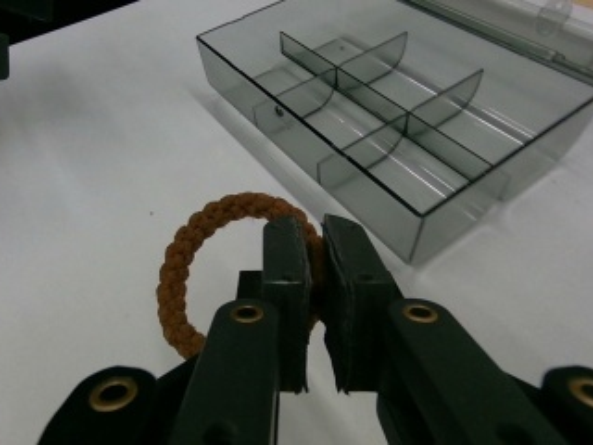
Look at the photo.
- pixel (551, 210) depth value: 0.20 m
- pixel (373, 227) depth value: 0.19 m
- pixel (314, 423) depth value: 0.15 m
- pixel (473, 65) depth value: 0.24 m
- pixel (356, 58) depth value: 0.25 m
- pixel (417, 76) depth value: 0.27 m
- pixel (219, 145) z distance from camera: 0.25 m
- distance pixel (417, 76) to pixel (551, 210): 0.12 m
